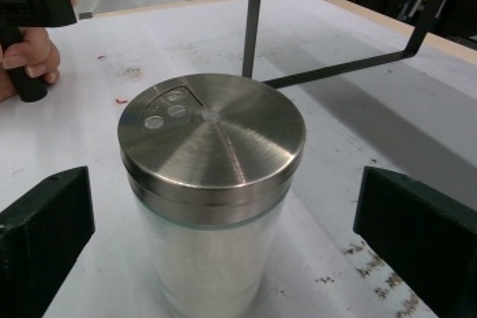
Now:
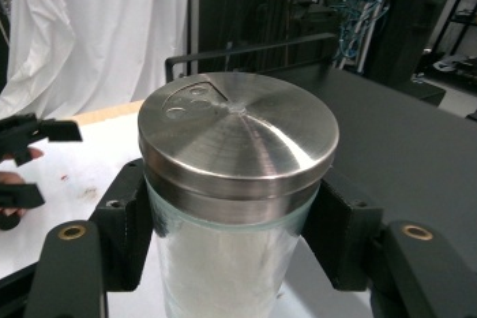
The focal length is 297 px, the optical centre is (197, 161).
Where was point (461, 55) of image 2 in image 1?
out of view
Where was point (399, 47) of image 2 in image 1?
out of view
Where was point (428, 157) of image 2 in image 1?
out of view
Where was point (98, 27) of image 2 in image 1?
out of view
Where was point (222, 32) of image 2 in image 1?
out of view
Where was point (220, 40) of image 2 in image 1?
out of view
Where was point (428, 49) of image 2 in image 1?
out of view
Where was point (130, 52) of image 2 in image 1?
out of view
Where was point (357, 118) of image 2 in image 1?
out of view
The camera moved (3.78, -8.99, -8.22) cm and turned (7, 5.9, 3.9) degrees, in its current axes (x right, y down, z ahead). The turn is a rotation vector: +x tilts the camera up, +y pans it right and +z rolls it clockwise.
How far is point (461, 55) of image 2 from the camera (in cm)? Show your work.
Match in image 1: out of view, so can't triangulate
Depth by eye ≈ 253.9 cm
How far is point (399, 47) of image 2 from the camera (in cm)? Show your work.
Match in image 1: out of view, so can't triangulate
Depth by eye ≈ 193.1 cm
